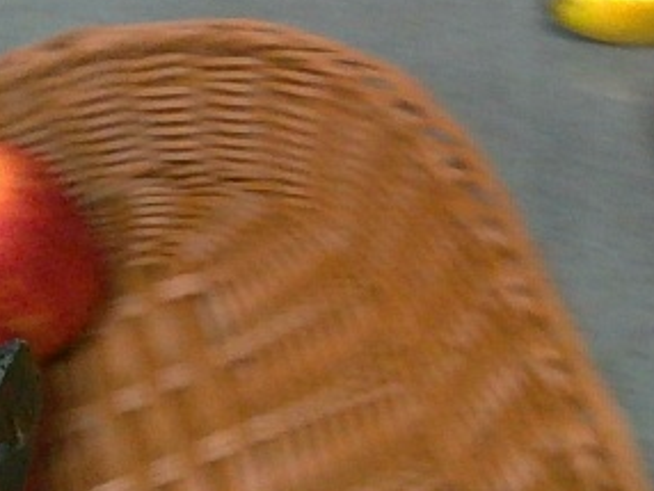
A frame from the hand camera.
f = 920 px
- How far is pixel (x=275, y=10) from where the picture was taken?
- 17.8 in
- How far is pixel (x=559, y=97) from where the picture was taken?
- 15.2 in
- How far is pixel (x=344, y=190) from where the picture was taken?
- 12.2 in
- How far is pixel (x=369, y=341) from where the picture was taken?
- 11.7 in
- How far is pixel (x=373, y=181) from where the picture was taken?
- 11.7 in
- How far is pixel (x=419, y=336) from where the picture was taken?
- 10.9 in
